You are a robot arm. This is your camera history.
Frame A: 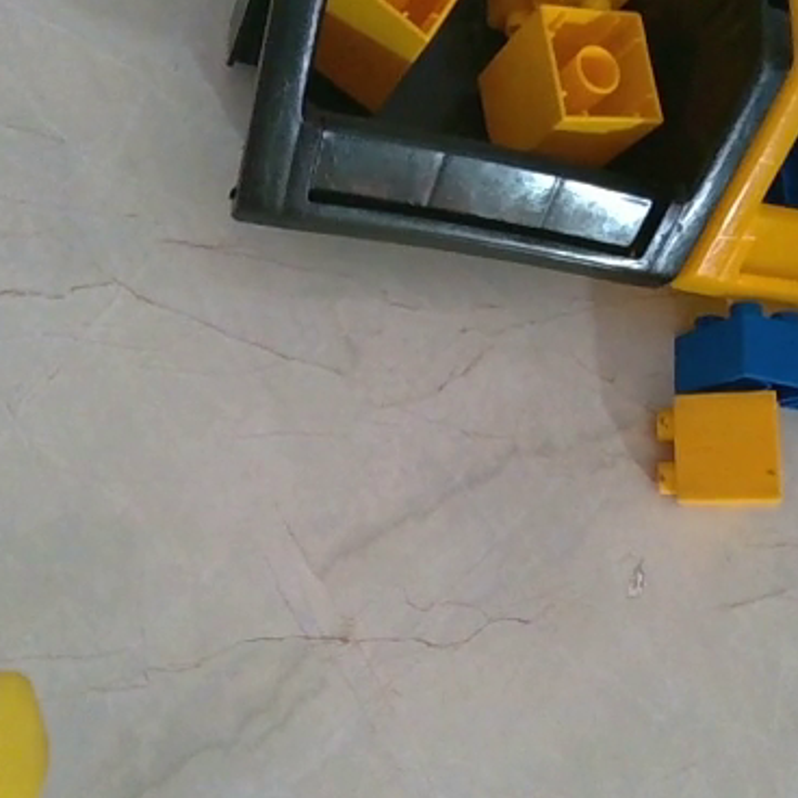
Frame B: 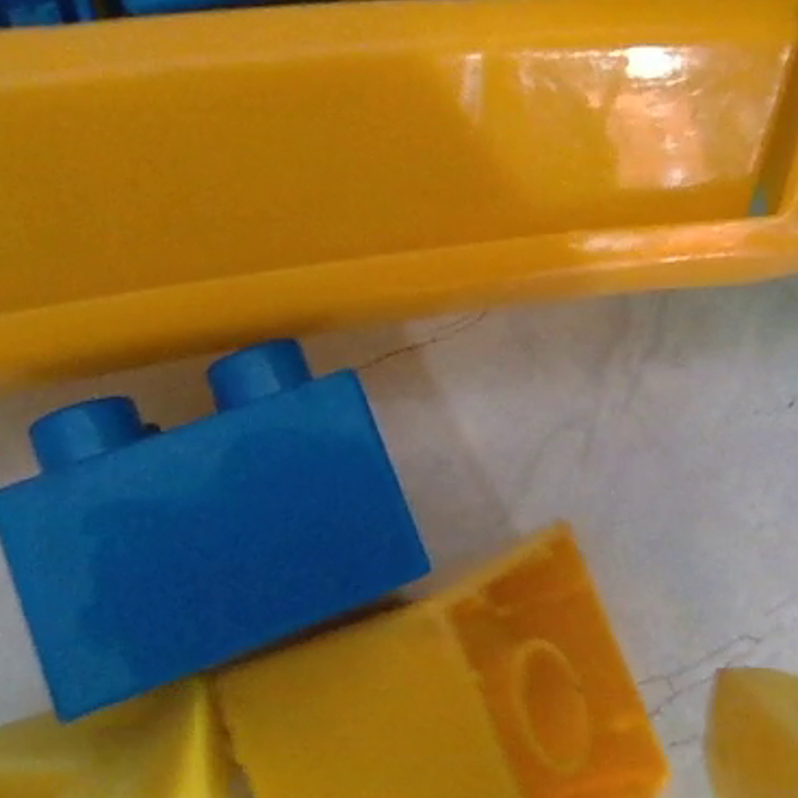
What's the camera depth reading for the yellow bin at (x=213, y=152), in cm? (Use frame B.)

6.5 centimetres

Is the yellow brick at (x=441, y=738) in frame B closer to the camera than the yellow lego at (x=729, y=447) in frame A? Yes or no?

yes

